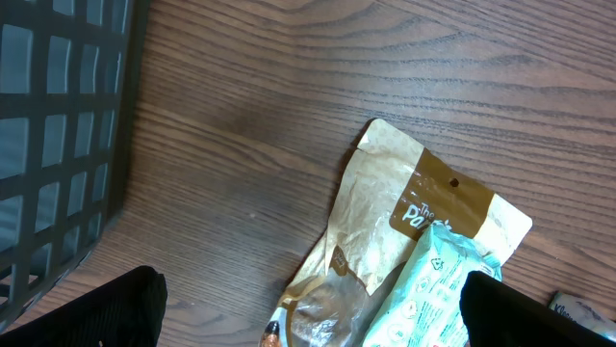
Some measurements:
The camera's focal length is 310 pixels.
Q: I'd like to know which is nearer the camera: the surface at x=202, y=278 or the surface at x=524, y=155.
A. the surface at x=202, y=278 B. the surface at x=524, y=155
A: B.
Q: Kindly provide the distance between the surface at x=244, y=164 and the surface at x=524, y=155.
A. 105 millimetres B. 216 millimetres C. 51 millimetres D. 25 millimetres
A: B.
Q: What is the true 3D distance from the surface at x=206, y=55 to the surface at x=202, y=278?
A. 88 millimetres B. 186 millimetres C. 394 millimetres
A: B.
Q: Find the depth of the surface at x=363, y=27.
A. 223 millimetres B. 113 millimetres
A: A.
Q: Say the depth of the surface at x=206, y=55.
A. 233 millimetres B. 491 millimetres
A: A.
